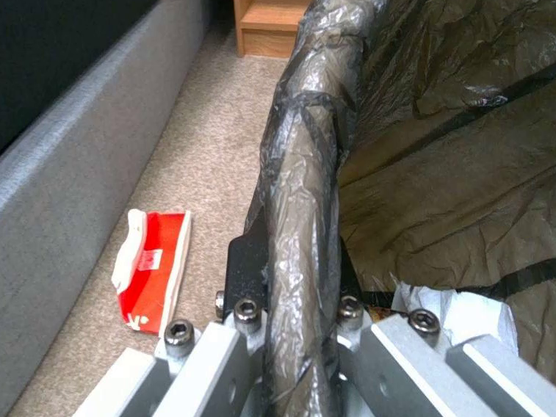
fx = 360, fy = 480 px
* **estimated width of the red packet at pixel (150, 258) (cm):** 10.2
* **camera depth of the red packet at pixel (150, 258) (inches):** 21.5
